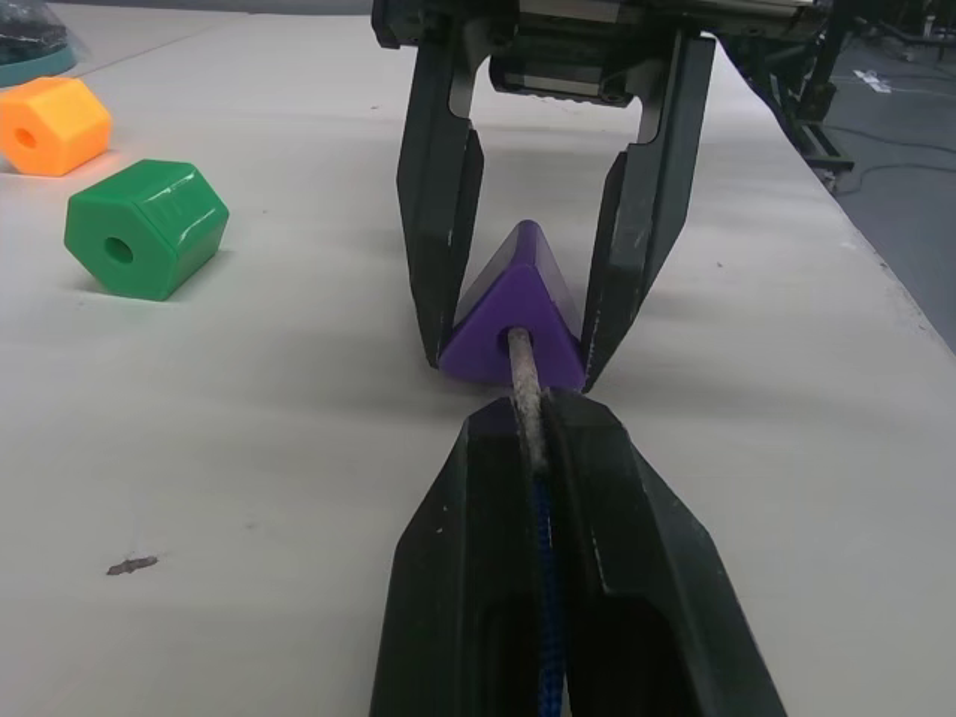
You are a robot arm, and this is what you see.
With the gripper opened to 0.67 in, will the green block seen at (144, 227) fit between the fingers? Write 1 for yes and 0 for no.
0
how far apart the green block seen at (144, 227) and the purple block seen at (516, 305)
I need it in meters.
0.098
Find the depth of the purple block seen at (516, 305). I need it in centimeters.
11.6
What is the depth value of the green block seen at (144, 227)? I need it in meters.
0.146
